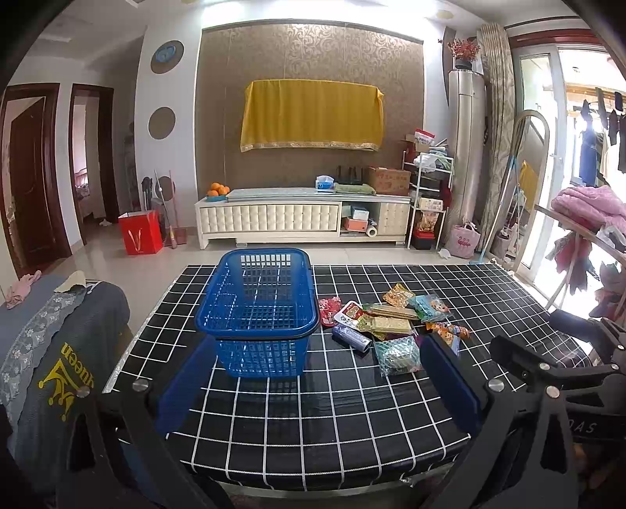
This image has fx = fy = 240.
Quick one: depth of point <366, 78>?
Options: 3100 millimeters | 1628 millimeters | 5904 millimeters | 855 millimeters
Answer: 1628 millimeters
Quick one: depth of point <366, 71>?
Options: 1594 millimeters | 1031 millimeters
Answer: 1594 millimeters
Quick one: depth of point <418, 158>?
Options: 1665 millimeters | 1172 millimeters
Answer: 1665 millimeters
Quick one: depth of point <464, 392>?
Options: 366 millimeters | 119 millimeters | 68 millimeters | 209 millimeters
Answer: 68 millimeters
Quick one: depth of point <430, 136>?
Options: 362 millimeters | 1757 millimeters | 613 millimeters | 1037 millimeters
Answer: 1757 millimeters
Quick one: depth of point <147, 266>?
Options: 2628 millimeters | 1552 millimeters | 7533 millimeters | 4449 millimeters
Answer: 1552 millimeters
